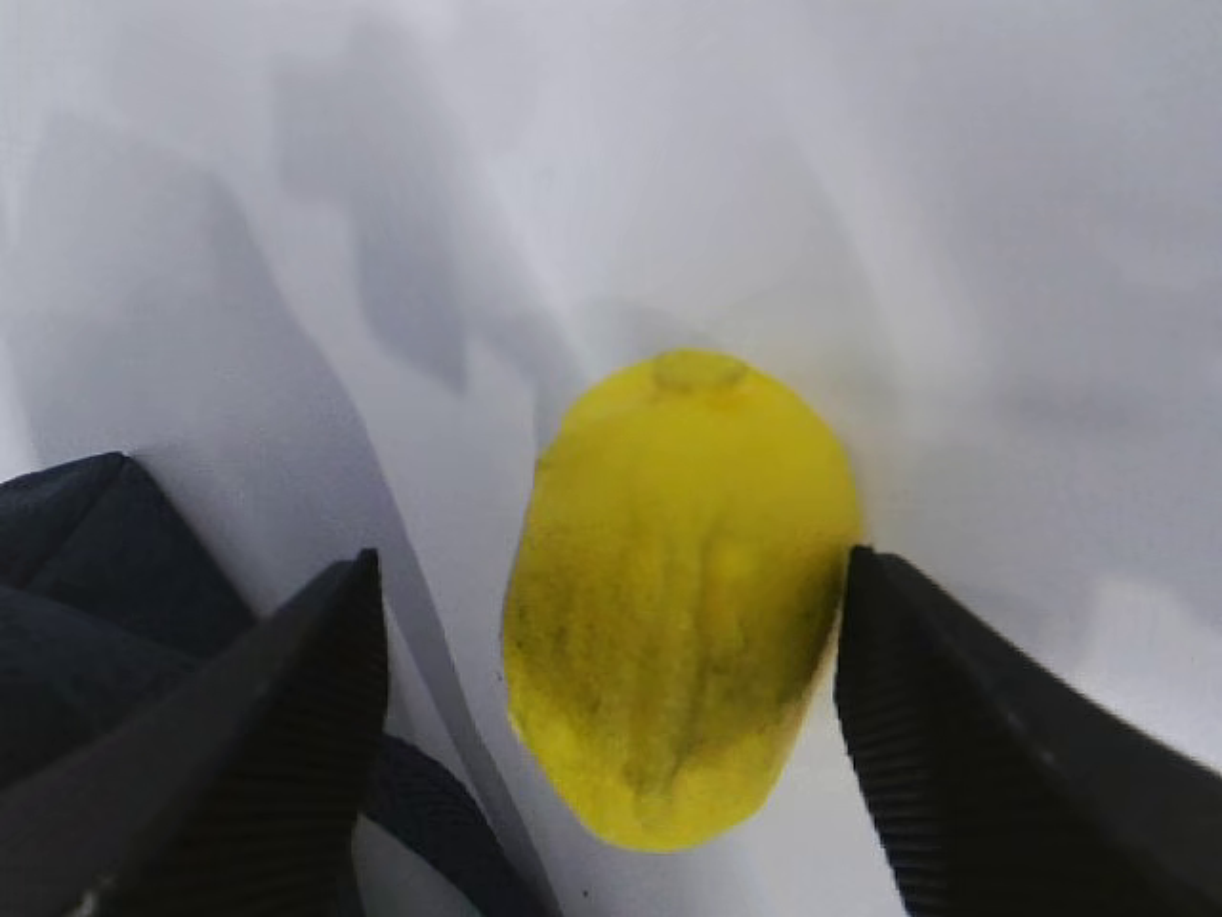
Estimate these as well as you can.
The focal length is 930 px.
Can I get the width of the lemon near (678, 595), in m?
About 0.043 meters.
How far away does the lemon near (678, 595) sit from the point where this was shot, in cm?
It's roughly 10.7 centimeters from the lens.
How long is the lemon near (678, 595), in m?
around 0.065 meters
